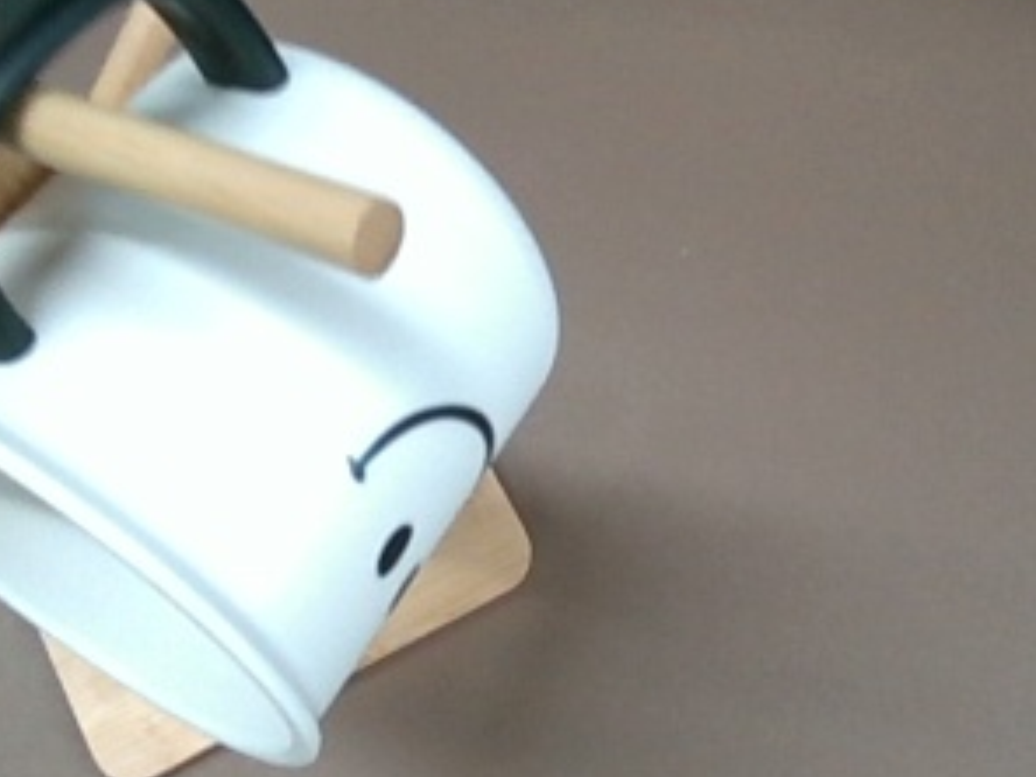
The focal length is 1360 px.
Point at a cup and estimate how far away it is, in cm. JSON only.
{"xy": [243, 432], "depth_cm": 19.0}
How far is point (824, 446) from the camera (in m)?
0.48
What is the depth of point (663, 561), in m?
0.47
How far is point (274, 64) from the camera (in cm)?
20.4
